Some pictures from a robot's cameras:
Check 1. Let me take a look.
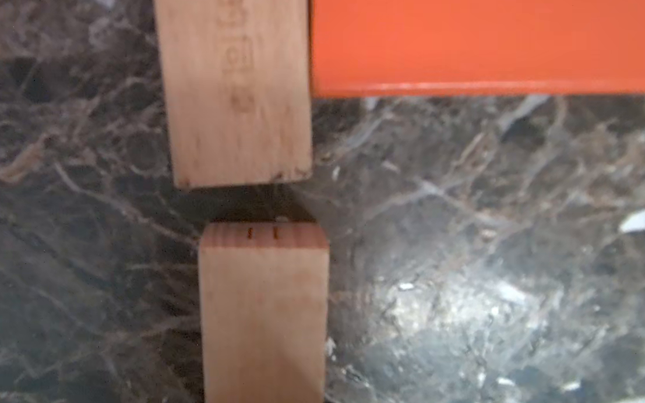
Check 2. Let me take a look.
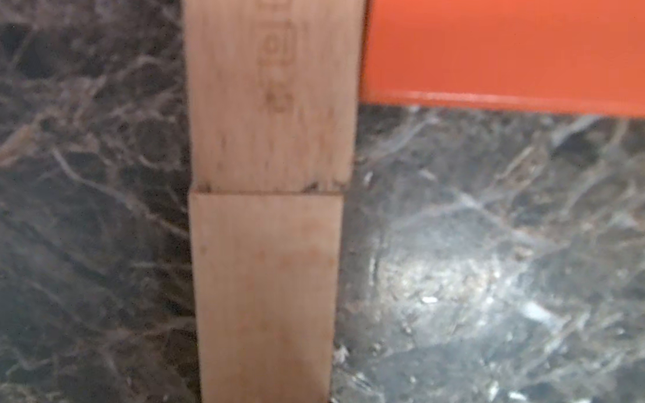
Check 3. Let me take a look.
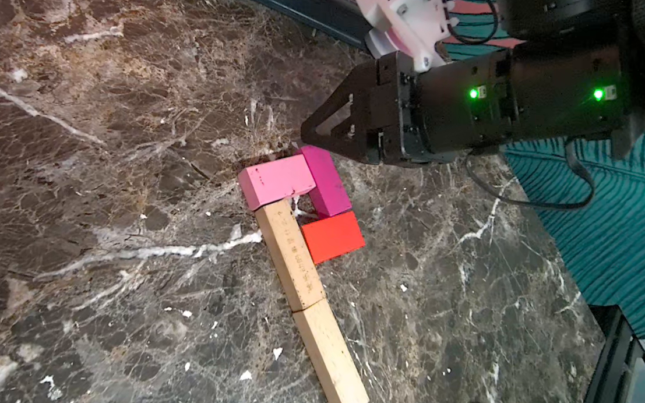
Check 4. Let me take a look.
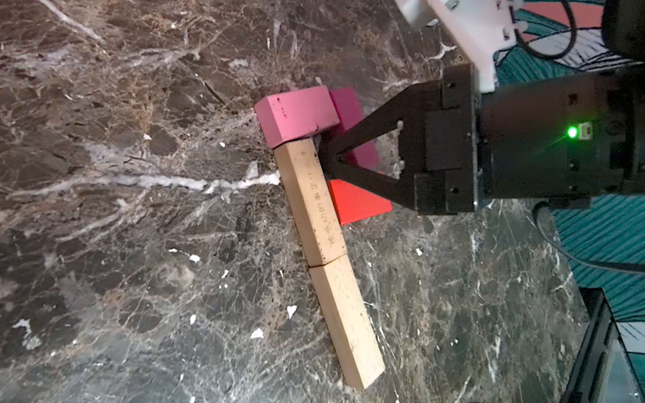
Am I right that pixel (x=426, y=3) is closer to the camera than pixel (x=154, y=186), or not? No
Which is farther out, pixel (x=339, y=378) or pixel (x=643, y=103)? Pixel (x=339, y=378)
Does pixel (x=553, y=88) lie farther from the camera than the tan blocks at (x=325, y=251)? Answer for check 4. No
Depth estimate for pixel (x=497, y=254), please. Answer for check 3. ~0.503 m
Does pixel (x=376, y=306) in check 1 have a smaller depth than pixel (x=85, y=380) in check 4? Yes
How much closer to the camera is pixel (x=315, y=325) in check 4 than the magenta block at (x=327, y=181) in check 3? 0.088 m
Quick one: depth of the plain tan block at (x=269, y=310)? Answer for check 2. ~0.068 m
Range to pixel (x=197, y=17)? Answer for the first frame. ~0.061 m
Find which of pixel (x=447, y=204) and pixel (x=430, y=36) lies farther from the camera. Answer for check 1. Pixel (x=447, y=204)
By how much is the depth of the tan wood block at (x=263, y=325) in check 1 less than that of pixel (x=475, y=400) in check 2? 0.025 m
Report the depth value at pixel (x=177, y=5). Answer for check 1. ~0.061 m
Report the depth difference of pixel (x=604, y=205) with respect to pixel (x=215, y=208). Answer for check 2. ~0.026 m
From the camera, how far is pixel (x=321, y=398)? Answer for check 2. ~0.076 m
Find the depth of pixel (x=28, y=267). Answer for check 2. ~0.074 m
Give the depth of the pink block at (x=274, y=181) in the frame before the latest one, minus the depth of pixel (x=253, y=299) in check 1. 0.227 m
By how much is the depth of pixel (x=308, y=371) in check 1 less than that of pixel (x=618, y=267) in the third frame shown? 0.566 m
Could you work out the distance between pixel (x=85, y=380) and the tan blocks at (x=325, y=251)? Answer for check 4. ~0.145 m
